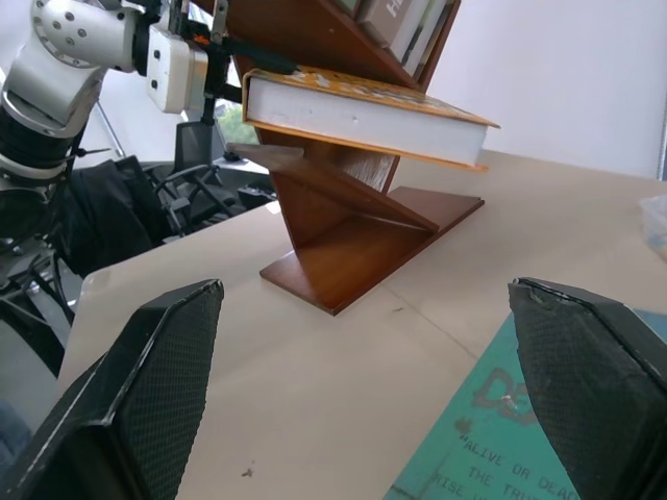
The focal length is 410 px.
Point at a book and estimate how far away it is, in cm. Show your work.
Pixel: (320, 104)
Edge pixels: (243, 89), (483, 138)
Size in pixels = sqrt((483 - 243)^2 + (138 - 89)^2) = 245 px
Physical size ≈ 19.7 cm
Distance = focal length * physical size / size in pixels = 410 * 19.7 / 245 = 33.0 cm
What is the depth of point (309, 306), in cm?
47.9
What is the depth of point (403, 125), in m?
0.329
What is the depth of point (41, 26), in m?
0.309
